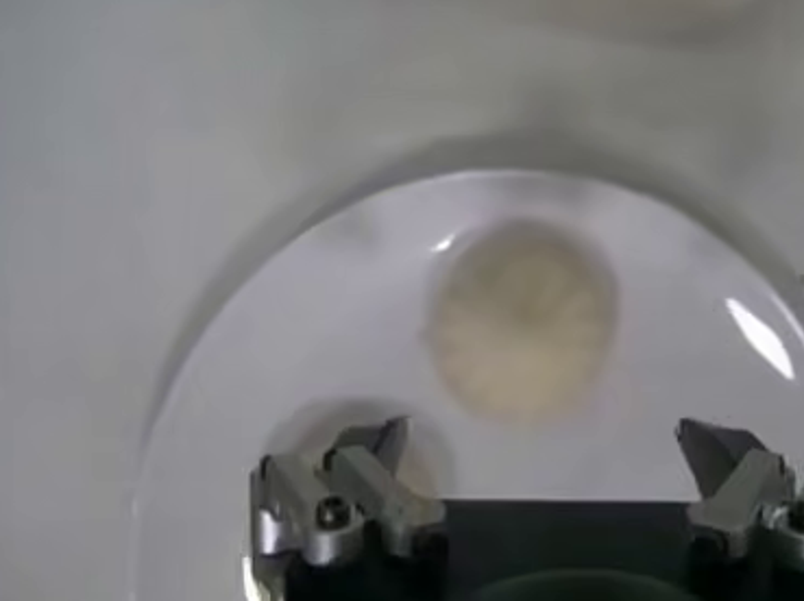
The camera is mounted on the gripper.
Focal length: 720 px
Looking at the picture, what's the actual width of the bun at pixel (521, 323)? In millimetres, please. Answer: 81 millimetres.
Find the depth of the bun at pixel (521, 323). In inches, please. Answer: 12.3 inches.
